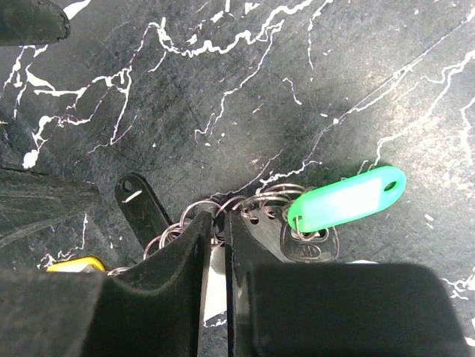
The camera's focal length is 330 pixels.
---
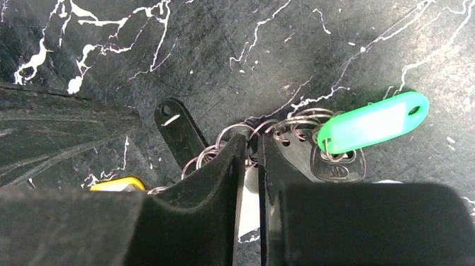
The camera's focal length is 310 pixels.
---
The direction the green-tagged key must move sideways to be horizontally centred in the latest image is left.
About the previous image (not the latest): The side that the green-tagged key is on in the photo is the right.
